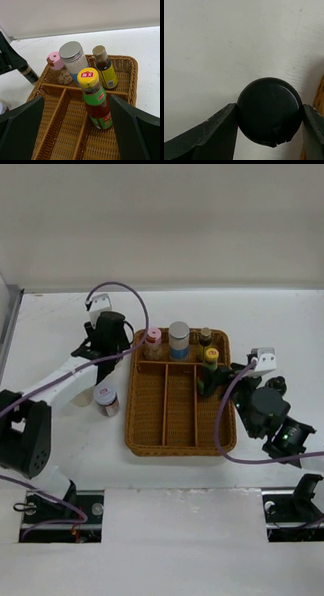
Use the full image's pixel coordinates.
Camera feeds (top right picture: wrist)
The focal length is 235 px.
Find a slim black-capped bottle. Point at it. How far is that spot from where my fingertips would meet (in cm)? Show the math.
Where the fingertips would meet: pixel (269, 110), depth: about 14.9 cm
Slim black-capped bottle: pixel (269, 112), depth: about 13.9 cm
Forward = object depth - fingertip depth = 13.9 - 14.9 = -1.0 cm
Right of the fingertips: about 0.0 cm
Down from the fingertips: about 0.0 cm
Distance = sqrt(forward^2 + right^2 + down^2) = sqrt((-1.0)^2 + 0.0^2 + 0.0^2) = 1.0 cm
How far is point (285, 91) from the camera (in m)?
0.14
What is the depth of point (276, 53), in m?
0.28
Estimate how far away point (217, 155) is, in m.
0.10
